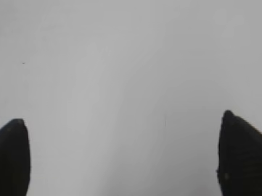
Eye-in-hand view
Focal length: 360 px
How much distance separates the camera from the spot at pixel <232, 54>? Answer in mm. I'd say 411 millimeters.
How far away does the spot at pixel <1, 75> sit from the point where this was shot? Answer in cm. The spot at pixel <1, 75> sits about 39.5 centimeters away.
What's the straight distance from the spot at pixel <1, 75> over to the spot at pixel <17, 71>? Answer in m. 0.018 meters
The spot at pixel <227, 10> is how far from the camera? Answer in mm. Depth: 445 millimeters.
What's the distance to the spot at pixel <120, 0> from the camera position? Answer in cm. 45.5 centimeters or so.
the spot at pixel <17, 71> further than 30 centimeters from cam Yes
